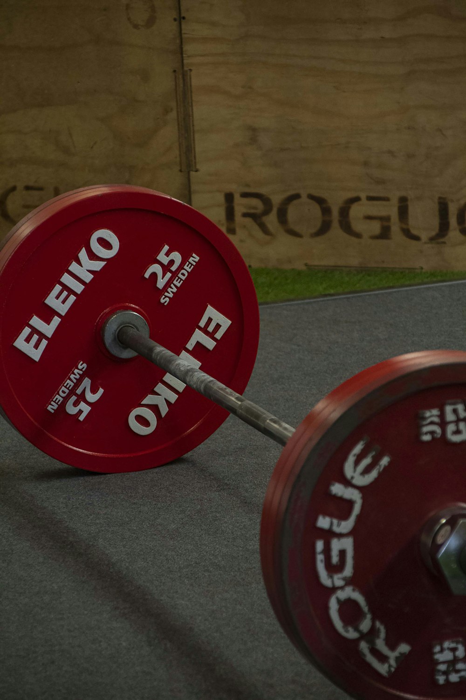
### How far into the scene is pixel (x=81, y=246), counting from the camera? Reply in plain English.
Close to 199 cm.

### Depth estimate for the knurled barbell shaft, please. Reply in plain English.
It's roughly 180 cm from the lens.

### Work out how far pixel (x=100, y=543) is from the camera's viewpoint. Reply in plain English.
Somewhere near 189 cm.

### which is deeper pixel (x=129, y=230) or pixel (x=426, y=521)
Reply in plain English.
Pixel (x=129, y=230).

